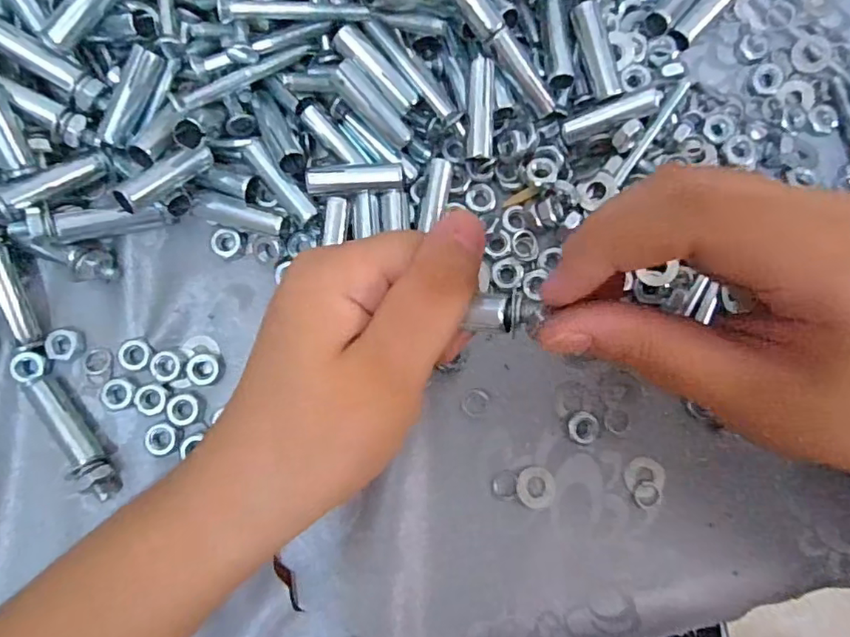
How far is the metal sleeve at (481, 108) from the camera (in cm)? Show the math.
Opposite edges: (482, 55), (479, 159)
True size ≈ 4.2 cm
Size in the image = √((482 − 479)² + (159 − 55)²) = 104 px
Focal length ≈ 570 px
Depth = focal length × true size ÷ size in the image = 570 × 4.2 ÷ 104 = 23.0 cm
